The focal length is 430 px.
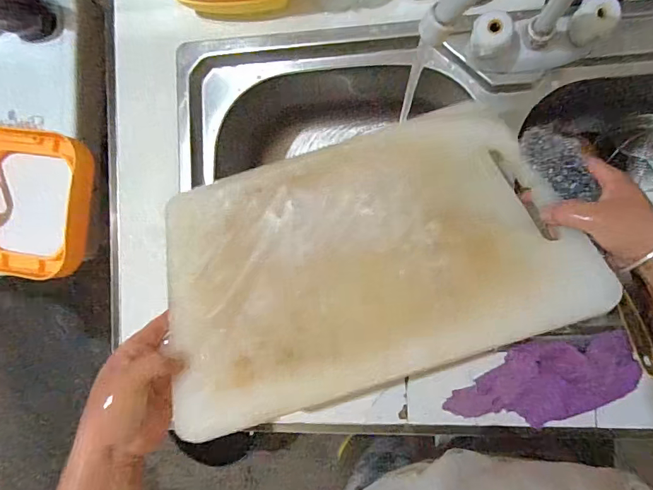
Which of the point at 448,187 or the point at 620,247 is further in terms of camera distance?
the point at 448,187

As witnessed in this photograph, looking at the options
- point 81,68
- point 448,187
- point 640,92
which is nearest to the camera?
point 448,187

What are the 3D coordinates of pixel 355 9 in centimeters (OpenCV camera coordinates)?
(3.7, -29.6, 53.6)

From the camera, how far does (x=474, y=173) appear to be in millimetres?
444

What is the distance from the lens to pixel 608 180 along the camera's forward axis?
1.213 feet

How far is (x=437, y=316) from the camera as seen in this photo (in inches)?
14.41

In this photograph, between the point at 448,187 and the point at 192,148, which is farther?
the point at 192,148

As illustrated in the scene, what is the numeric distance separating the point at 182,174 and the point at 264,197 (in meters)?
0.151

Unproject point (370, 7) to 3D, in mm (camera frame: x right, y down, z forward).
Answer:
(55, -297, 534)

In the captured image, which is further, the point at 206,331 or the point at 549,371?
the point at 549,371

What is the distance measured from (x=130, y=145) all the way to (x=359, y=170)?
0.328m

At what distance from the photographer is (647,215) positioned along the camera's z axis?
0.349 m

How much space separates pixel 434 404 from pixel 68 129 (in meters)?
0.615

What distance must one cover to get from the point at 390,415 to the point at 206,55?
0.509 meters

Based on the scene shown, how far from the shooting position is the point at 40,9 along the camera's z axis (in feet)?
1.907

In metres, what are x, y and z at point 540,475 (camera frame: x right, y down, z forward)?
(0.164, 0.176, 0.322)

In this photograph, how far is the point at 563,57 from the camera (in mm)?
476

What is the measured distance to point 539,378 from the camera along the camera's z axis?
0.460 m

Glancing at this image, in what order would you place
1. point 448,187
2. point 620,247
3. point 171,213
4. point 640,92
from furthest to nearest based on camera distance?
point 640,92 → point 171,213 → point 448,187 → point 620,247

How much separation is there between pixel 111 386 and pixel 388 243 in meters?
0.271

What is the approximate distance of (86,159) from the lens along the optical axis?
22.93 inches

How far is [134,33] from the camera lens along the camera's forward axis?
0.588 metres

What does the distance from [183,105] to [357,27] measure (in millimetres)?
243
